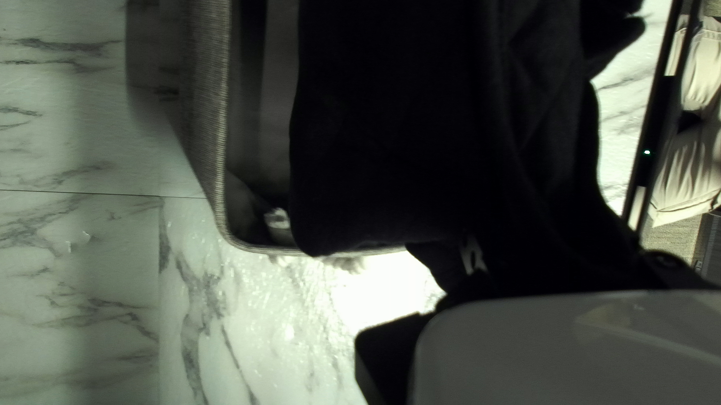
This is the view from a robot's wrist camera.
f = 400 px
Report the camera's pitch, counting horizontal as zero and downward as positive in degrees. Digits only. 68
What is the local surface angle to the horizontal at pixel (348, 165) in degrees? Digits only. 32
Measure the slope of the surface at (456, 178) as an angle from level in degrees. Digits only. 38
